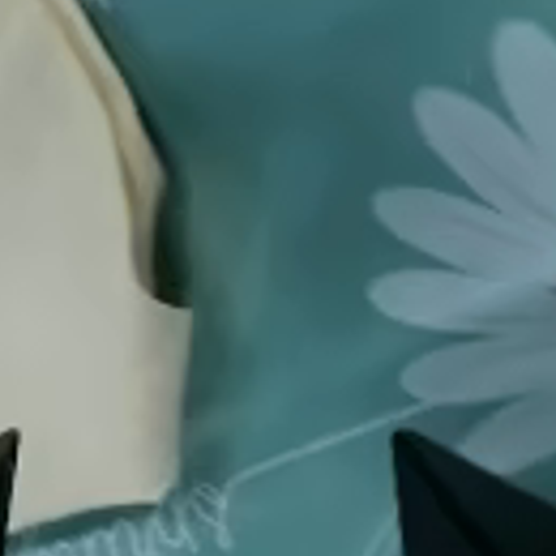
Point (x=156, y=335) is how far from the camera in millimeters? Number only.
242
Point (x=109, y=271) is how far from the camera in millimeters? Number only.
239
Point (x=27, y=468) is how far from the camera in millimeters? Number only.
286
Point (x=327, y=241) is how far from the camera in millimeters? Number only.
218
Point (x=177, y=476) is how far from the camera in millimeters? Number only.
264
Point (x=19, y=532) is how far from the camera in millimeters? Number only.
304
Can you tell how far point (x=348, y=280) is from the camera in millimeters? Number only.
219
